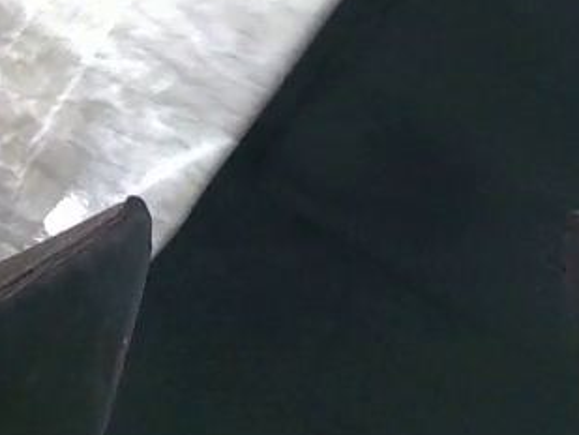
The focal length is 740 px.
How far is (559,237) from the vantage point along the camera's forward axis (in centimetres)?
29.1

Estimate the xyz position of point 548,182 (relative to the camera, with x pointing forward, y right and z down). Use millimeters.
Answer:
(284, 103, -13)

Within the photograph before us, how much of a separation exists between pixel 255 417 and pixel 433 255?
0.307ft

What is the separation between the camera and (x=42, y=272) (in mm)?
111

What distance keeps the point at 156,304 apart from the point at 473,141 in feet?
0.435

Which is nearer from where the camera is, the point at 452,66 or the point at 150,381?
the point at 452,66

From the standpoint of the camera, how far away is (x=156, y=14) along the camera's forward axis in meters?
0.252

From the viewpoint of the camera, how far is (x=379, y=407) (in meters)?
0.305

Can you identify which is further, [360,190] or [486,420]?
[486,420]

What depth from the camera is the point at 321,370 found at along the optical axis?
0.973 feet

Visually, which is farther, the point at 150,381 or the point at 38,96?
the point at 150,381

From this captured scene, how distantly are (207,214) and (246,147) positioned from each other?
0.093 ft

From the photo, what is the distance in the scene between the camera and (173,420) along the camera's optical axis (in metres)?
0.295

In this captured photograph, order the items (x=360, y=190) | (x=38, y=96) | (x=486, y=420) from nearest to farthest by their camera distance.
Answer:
1. (x=38, y=96)
2. (x=360, y=190)
3. (x=486, y=420)

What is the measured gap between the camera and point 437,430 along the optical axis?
12.28 inches

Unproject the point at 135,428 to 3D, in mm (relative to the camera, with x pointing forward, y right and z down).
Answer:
(294, -56, 78)

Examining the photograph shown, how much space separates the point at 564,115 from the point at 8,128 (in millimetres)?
203

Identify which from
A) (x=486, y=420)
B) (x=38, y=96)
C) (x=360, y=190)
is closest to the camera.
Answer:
(x=38, y=96)

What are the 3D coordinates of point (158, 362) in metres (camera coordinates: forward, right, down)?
(0.287, -0.048, 0.053)

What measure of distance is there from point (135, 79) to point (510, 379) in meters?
0.194

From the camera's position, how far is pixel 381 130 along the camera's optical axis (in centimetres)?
27.0

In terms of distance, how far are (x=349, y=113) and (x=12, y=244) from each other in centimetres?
12.6

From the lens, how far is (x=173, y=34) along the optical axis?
10.02 inches
